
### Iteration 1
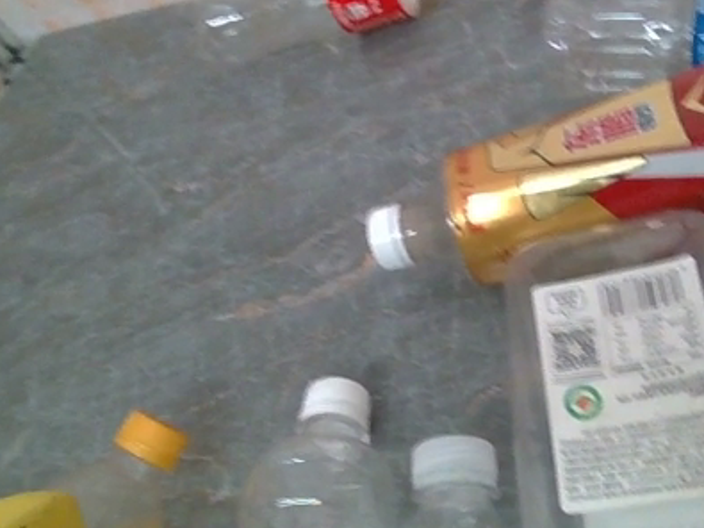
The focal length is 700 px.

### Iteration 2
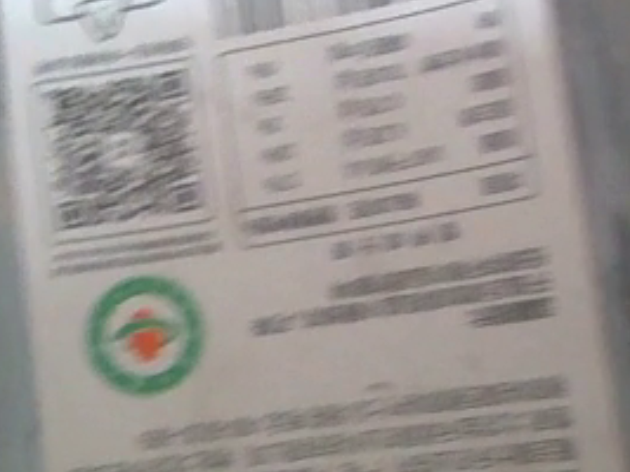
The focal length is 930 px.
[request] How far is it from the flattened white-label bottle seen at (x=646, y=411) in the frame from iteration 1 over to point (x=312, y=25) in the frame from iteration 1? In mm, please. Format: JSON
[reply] {"value_mm": 364}
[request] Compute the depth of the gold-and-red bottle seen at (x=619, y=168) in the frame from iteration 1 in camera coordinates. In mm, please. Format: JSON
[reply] {"value_mm": 261}
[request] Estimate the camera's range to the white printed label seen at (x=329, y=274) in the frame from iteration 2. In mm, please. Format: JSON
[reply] {"value_mm": 95}
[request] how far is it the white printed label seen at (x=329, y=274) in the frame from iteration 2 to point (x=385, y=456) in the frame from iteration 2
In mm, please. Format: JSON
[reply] {"value_mm": 19}
